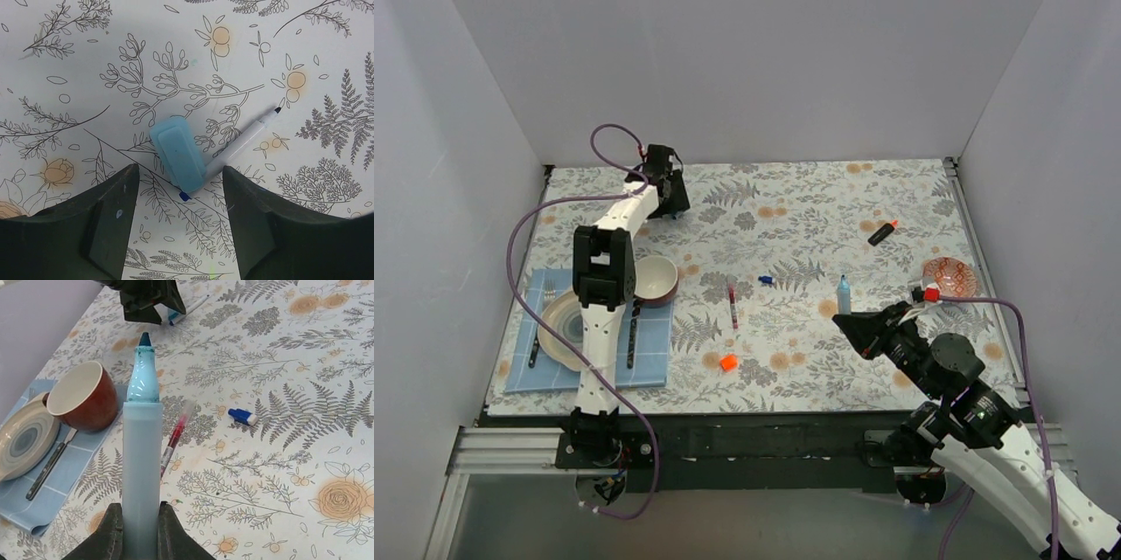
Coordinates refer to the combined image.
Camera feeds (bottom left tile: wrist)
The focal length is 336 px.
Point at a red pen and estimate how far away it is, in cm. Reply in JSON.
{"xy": [173, 440], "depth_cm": 46.0}
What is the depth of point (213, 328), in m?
0.56
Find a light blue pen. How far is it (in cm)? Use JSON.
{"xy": [142, 457], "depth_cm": 11.8}
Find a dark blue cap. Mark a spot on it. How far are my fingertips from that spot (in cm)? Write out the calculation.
Where the fingertips would meet: pixel (143, 512), depth ≈ 14.9 cm
Dark blue cap: pixel (241, 416), depth ≈ 41.4 cm
Forward = object depth - fingertip depth = 41.4 - 14.9 = 26.5 cm
Right of the fingertips ≈ 12.0 cm
Down from the fingertips ≈ -8.4 cm
Distance = sqrt(forward^2 + right^2 + down^2) = sqrt(26.5^2 + 12.0^2 + (-8.4)^2) = 30.3 cm
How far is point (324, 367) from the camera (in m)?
0.40
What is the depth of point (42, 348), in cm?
86.8
